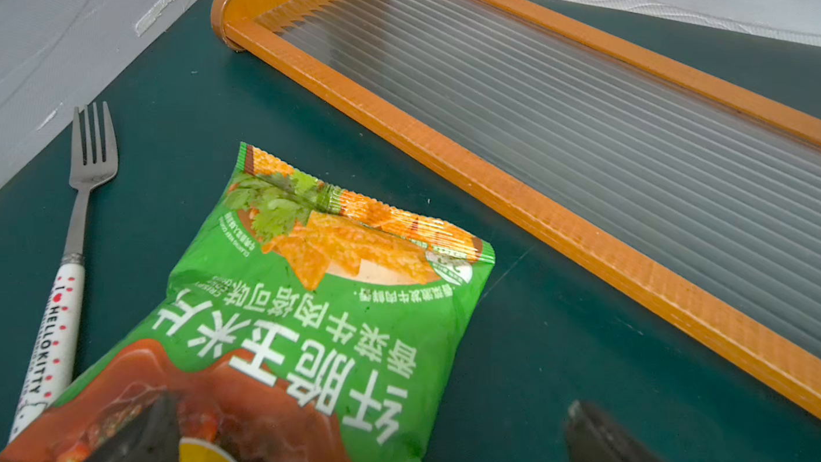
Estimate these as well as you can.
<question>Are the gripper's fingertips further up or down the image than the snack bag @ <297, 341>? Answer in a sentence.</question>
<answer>The gripper's fingertips are further down in the image.</answer>
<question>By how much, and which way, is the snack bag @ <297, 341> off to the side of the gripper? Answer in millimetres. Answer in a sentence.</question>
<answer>To line the gripper up with the snack bag @ <297, 341>, it needs to move 25mm to the left.</answer>
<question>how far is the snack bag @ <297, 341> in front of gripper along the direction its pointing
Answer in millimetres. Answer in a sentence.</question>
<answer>Measured along the approach axis, the fingertips are short of the snack bag @ <297, 341> by 30mm.</answer>
